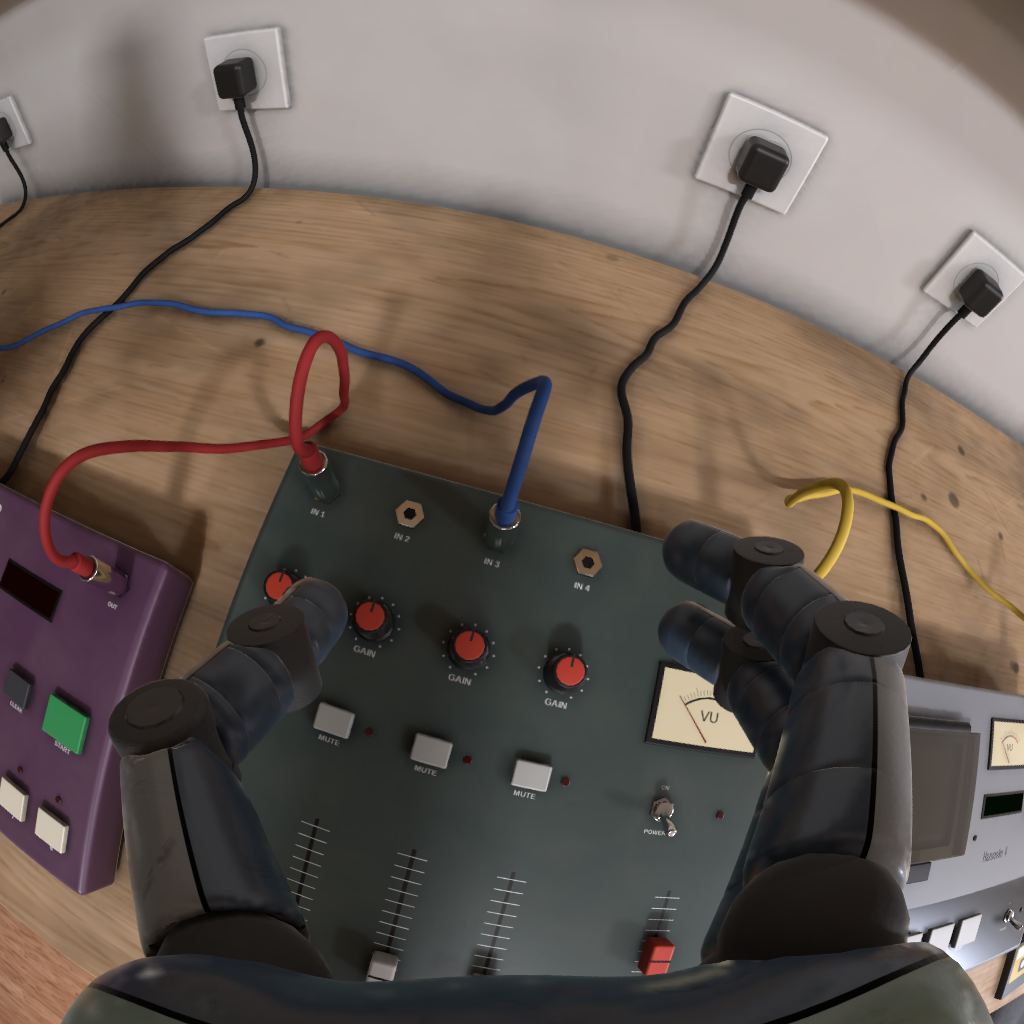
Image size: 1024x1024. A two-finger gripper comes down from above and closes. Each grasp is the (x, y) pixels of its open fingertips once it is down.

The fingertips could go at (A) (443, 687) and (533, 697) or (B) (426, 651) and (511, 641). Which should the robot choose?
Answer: B

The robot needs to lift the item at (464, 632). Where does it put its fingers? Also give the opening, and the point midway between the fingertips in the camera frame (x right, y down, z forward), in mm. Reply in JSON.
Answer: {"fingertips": [[423, 643], [515, 658]], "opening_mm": 41, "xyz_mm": [-18, 61, 218]}

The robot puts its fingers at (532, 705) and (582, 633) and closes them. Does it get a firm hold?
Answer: Yes

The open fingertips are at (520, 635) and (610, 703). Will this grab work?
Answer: Yes

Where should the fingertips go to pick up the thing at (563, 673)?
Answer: [[546, 633], [579, 712]]

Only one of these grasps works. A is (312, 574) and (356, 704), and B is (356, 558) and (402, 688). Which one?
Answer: B

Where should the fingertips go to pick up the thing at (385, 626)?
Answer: [[341, 654], [408, 593]]

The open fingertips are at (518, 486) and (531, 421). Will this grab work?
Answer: No

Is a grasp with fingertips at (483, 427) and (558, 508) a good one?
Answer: Yes

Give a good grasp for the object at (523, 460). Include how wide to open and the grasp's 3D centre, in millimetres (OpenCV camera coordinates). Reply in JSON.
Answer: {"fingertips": [[489, 447], [556, 468]], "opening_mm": 28, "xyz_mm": [4, -22, 204]}

